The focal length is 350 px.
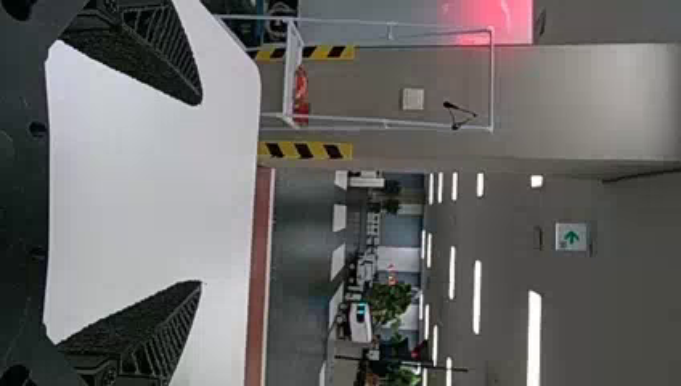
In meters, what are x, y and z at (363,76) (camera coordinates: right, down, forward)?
(0.144, -0.717, 2.165)

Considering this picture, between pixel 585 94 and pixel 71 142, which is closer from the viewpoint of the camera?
pixel 71 142

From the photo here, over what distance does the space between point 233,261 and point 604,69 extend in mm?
2342

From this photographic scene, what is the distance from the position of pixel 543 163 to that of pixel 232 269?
7.062 feet

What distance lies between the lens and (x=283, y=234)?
3.60m

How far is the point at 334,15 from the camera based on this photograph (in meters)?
2.27

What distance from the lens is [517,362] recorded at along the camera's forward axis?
4.27 metres

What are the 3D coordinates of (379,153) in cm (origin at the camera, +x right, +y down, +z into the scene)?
(23.8, -23.1, 212.1)

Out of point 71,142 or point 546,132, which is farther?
point 546,132

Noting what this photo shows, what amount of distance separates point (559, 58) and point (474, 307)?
5438mm

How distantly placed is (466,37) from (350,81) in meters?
0.74

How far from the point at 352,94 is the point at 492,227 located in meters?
4.28

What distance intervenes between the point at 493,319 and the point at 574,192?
9.700 ft

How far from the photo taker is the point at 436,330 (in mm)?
10218

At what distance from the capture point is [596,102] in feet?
6.42

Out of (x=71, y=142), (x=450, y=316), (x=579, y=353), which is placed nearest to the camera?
(x=71, y=142)

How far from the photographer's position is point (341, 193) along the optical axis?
7.68m

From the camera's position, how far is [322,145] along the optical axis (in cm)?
217.2

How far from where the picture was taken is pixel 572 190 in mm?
3152

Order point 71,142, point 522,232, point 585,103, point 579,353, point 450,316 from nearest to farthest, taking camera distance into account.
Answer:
1. point 71,142
2. point 585,103
3. point 579,353
4. point 522,232
5. point 450,316

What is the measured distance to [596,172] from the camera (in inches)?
91.83

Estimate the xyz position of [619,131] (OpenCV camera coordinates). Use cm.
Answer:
(156.1, -33.9, 192.9)

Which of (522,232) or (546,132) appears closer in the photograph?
(546,132)
